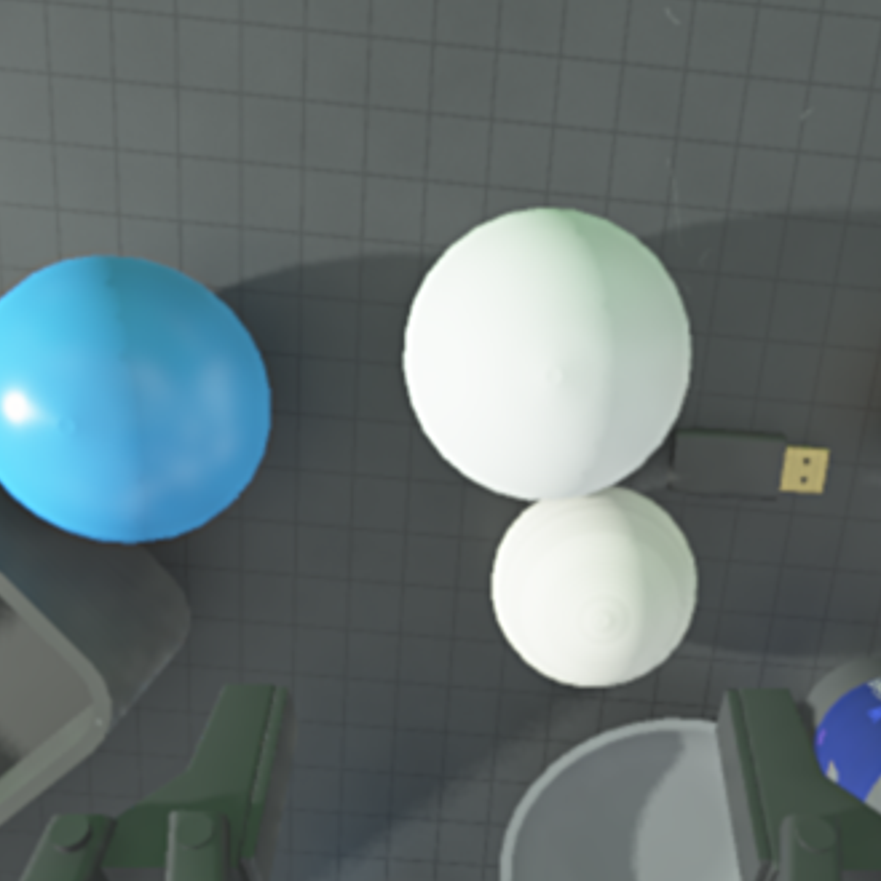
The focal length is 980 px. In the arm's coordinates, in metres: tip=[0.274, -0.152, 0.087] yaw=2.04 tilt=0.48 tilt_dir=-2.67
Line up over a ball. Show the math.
Ball: pixel (595, 587)
Spot straight below the gripper: (509, 486)
Error right in the picture: about 0.021 m
Error up in the picture: about -0.013 m
Picture right, in the arm's axes = (cos(yaw), sin(yaw)) = (cos(2.04), sin(2.04)) = (-0.452, 0.892)
Picture up, in the arm's axes = (-sin(yaw), cos(yaw)) = (-0.892, -0.452)
Move = error right * picture right + error up * picture up = 0.021 * (-0.452, 0.892) + (-0.013) * (-0.892, -0.452) = (0.002, 0.025) m
New position = tip + move = (0.274, -0.152) + (0.002, 0.025) = (0.276, -0.127) m
Distance to move = sqrt(0.002^2 + 0.025^2) = 0.025 m
Lined up already (within 0.02 m)? 0.025 >= 0.02, so no
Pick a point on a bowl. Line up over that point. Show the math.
Bowl: pixel (633, 868)
Spot straight below the gripper: (509, 486)
Error right in the picture: about 0.040 m
Error up in the picture: about -0.124 m
Picture right, in the arm's axes = (cos(yaw), sin(yaw)) = (cos(2.04), sin(2.04)) = (-0.452, 0.892)
Picture up, in the arm's axes = (-sin(yaw), cos(yaw)) = (-0.892, -0.452)
Move = error right * picture right + error up * picture up = 0.040 * (-0.452, 0.892) + (-0.124) * (-0.892, -0.452) = (0.093, 0.092) m
New position = tip + move = (0.274, -0.152) + (0.093, 0.092) = (0.367, -0.060) m
Distance to move = sqrt(0.093^2 + 0.092^2) = 0.131 m
Lined up already (within 0.02 m)? 0.131 >= 0.02, so no
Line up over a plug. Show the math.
Plug: pixel (743, 464)
Spot straight below the gripper: (509, 486)
Error right in the picture: about 0.064 m
Error up in the picture: about 0.008 m
Picture right, in the arm's axes = (cos(yaw), sin(yaw)) = (cos(2.04), sin(2.04)) = (-0.452, 0.892)
Picture up, in the arm's axes = (-sin(yaw), cos(yaw)) = (-0.892, -0.452)
Move = error right * picture right + error up * picture up = 0.064 * (-0.452, 0.892) + 0.008 * (-0.892, -0.452) = (-0.036, 0.053) m
New position = tip + move = (0.274, -0.152) + (-0.036, 0.053) = (0.238, -0.099) m
Distance to move = sqrt((-0.036)^2 + 0.053^2) = 0.064 m
Lined up already (within 0.02 m)? 0.064 >= 0.02, so no
